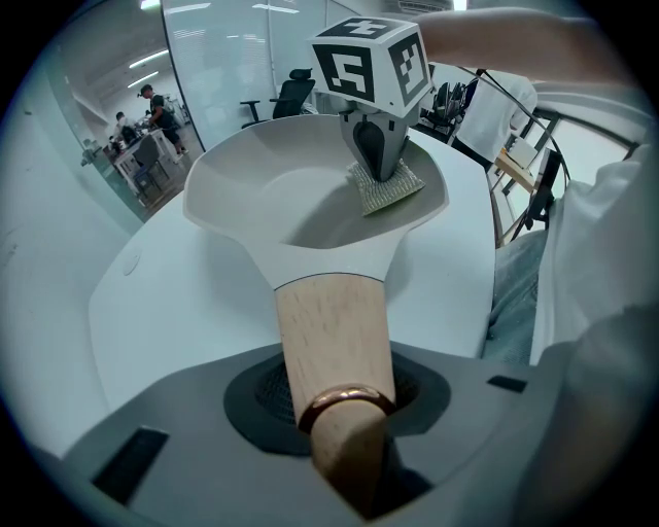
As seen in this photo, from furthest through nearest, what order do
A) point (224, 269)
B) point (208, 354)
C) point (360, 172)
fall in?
point (360, 172), point (224, 269), point (208, 354)

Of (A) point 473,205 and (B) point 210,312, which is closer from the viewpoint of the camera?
(B) point 210,312

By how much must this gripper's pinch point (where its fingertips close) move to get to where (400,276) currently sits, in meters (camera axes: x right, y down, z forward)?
(0.078, -0.035, 0.078)

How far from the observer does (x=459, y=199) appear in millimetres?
280

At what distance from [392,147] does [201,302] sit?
0.303 meters

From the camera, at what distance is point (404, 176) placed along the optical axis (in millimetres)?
196

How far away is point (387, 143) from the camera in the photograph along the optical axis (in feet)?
0.521

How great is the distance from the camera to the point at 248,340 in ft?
0.458

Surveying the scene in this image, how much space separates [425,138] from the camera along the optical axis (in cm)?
47.6

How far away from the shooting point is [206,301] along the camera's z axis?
155mm

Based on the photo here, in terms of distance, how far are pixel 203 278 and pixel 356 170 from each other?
0.290 meters

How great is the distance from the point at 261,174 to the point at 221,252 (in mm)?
151

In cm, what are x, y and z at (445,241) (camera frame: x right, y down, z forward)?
(18.3, -3.3, 21.9)

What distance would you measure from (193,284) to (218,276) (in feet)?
0.138

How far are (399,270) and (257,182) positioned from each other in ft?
0.864

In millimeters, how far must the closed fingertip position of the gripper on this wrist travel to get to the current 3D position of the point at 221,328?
135

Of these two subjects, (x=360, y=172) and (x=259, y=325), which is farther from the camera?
(x=360, y=172)

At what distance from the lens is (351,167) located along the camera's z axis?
0.255 metres

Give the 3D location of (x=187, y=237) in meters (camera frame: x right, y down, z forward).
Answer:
(-0.235, -0.040, 0.198)

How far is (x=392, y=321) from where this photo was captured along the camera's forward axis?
162 millimetres

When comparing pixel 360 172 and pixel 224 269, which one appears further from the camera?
pixel 360 172

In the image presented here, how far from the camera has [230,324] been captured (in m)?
0.146

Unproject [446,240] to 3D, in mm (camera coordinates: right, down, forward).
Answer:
(187, -35, 220)

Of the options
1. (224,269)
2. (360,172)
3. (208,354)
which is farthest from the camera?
(360,172)

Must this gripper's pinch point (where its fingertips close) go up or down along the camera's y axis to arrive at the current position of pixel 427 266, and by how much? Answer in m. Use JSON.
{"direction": "up", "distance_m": 0.048}

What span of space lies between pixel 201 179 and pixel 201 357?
0.226 metres

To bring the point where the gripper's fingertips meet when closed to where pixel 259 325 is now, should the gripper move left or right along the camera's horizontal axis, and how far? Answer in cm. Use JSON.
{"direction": "left", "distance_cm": 8.4}
